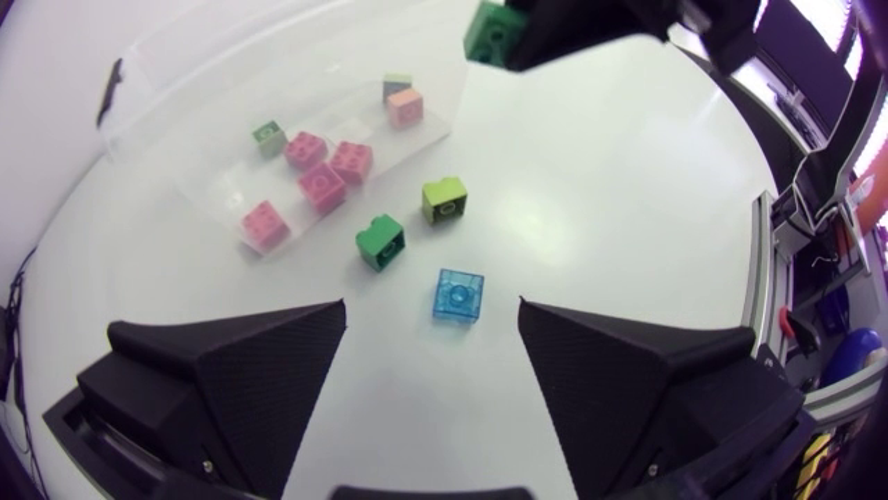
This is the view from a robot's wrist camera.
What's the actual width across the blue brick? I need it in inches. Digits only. 1.3
